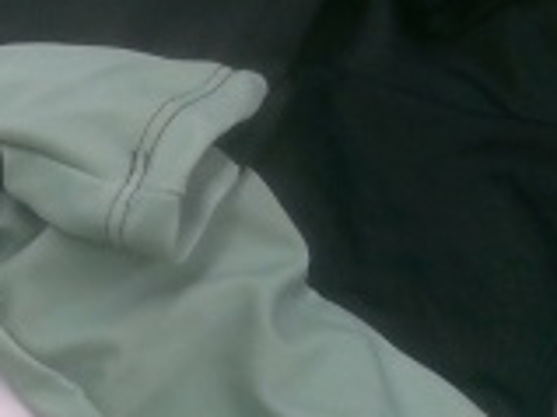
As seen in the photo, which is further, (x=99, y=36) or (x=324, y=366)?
(x=99, y=36)

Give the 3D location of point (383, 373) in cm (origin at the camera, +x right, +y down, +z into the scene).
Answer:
(2.3, 3.8, 17.6)

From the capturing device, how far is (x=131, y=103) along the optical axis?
167 mm

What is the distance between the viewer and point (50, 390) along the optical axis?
0.159m

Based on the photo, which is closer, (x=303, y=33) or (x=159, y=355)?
(x=159, y=355)

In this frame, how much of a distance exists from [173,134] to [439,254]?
0.089 m

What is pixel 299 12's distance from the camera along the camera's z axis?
0.200 m

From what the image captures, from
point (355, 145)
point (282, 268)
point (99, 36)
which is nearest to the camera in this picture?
point (282, 268)

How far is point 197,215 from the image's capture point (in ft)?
0.534

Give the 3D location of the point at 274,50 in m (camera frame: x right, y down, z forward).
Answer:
(-0.002, -0.038, 0.193)

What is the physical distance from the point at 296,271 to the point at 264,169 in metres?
0.029

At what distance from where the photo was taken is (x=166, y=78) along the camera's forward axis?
0.578 ft

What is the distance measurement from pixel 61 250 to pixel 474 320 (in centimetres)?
10.9

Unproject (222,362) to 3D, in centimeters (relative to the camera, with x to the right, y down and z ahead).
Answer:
(-1.2, 3.3, 16.0)

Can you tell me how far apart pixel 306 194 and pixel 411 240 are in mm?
34

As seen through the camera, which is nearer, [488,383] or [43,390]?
[43,390]

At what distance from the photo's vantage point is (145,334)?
6.32 inches

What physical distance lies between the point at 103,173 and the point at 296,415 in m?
0.064

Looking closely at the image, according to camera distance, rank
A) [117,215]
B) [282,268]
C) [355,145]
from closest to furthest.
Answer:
[117,215] < [282,268] < [355,145]

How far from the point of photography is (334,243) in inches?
7.96

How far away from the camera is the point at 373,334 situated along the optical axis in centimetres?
18.5

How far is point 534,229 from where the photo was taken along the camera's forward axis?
23.3 cm

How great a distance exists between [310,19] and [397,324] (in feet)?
0.263
